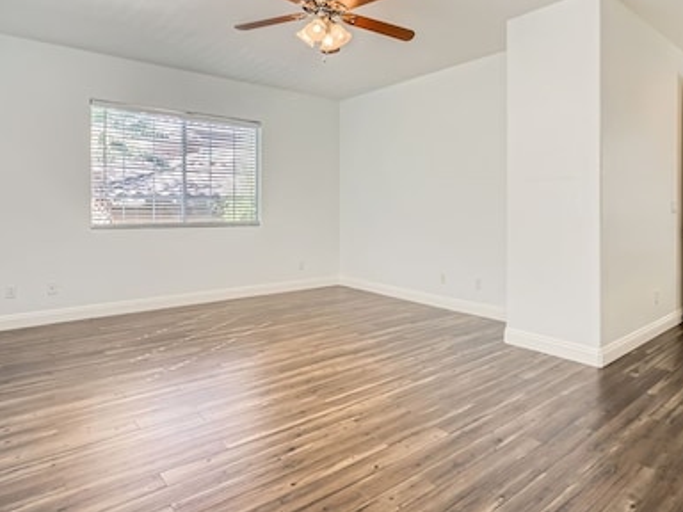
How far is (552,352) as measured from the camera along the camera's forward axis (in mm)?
3565

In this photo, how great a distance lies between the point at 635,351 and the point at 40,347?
4967 millimetres

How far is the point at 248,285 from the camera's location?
6.53 m

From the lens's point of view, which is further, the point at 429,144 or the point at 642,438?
the point at 429,144

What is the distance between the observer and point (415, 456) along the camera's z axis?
7.60ft

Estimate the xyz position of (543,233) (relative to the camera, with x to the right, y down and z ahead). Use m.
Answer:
(1.67, -0.18, 3.58)

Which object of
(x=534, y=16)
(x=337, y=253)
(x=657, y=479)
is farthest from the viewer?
(x=337, y=253)

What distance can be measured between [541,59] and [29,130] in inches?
196

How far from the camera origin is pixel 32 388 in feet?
11.7

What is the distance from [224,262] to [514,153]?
4.02m

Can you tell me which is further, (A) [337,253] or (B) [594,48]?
(A) [337,253]

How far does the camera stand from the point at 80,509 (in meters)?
2.18

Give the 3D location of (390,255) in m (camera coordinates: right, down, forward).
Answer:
(0.71, -0.03, 6.33)

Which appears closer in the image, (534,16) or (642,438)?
(642,438)

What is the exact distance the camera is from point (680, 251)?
4.18 m

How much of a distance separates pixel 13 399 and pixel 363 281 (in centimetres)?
418

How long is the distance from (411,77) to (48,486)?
5036mm

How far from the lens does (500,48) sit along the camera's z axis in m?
4.38

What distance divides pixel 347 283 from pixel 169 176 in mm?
2798

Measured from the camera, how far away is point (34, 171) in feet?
17.1

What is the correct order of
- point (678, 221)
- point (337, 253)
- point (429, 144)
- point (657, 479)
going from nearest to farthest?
point (657, 479)
point (678, 221)
point (429, 144)
point (337, 253)

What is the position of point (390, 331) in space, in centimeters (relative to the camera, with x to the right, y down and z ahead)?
(51, 70, 454)

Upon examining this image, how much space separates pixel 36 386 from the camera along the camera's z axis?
361cm
